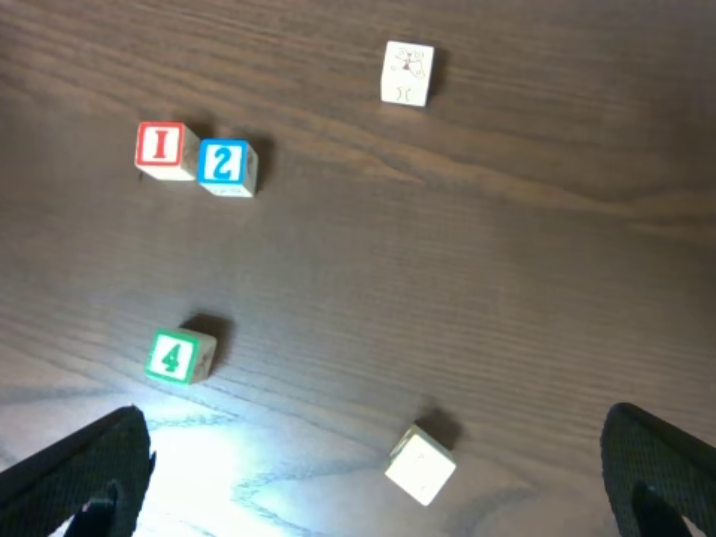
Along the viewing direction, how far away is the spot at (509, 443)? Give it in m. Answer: 0.307 m.
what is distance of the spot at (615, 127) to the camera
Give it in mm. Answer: 326 mm.
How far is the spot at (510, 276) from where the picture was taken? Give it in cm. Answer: 31.9 cm.
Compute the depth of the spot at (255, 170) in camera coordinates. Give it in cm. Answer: 32.8 cm.
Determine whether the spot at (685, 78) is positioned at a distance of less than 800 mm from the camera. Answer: Yes.
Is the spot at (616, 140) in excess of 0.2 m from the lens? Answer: Yes.
